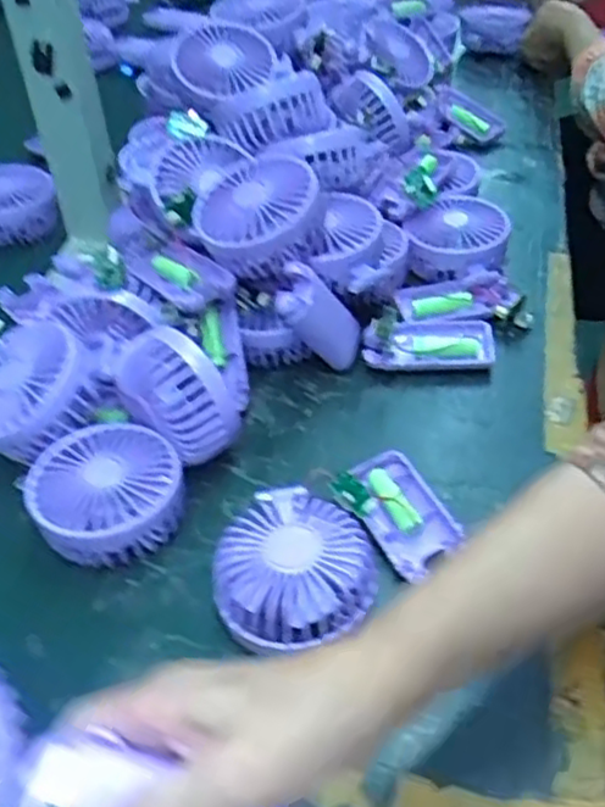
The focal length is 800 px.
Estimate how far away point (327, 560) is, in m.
0.432
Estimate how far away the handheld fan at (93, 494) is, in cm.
48.1
